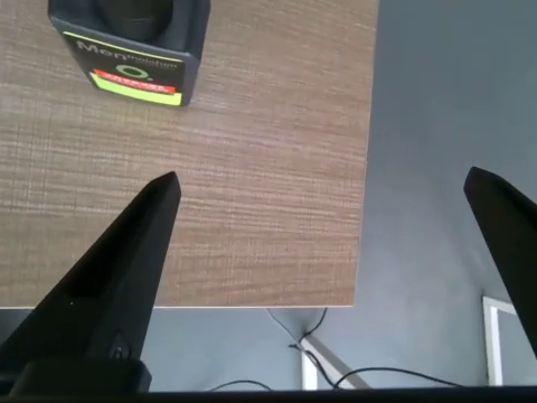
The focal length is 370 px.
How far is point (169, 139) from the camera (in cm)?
25.4
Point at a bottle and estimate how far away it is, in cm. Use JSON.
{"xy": [132, 50], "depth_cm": 16.6}
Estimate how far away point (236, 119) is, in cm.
27.0
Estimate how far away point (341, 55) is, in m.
0.302
